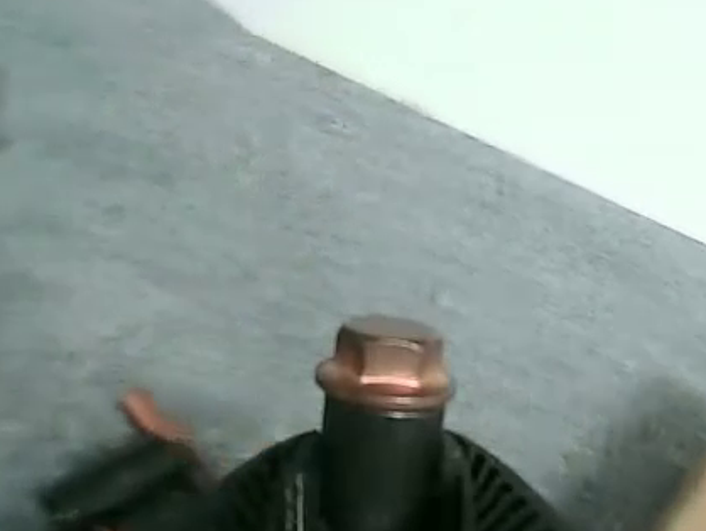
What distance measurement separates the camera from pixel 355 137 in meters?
0.422

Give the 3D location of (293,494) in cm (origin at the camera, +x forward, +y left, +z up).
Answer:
(11.2, 0.9, -3.4)

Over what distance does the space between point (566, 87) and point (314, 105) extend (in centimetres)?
14.1

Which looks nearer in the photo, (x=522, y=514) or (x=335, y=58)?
(x=522, y=514)

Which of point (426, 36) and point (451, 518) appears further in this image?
point (426, 36)

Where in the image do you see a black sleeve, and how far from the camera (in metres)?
[367, 514], 0.114 metres

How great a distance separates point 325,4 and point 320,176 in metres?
0.140

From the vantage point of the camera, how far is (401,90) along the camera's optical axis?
0.469m

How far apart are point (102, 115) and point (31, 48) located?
7.0 cm

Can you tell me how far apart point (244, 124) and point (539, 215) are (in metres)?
0.162

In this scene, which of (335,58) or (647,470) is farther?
(335,58)

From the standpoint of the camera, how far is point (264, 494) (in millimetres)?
107

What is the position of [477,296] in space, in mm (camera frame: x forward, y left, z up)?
(334, -55, -14)

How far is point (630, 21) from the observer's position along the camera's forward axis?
0.392 metres

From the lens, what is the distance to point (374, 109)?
455 millimetres

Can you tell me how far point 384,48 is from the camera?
1.516ft

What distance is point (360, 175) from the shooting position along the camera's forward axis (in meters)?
0.394

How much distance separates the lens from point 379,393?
0.112 m
